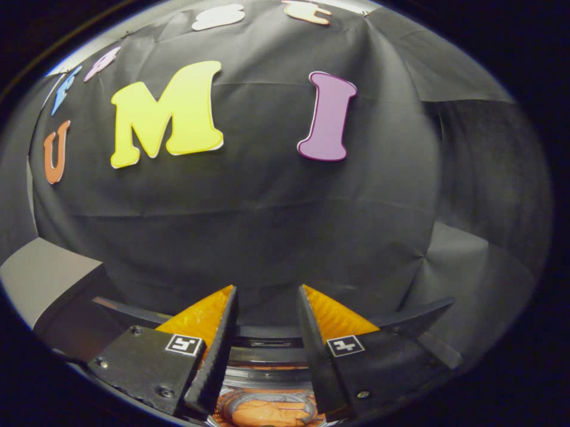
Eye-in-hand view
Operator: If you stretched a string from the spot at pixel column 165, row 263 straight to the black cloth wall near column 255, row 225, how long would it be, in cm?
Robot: 31.1 cm
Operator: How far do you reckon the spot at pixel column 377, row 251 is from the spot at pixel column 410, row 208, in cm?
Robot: 16.4 cm
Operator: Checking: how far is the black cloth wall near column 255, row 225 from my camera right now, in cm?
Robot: 46.0 cm
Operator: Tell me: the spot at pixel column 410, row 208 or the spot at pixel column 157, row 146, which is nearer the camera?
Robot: The spot at pixel column 157, row 146
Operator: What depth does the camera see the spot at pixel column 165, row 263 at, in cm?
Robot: 46.5 cm
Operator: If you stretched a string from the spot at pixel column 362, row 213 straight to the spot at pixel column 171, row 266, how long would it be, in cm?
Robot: 55.8 cm
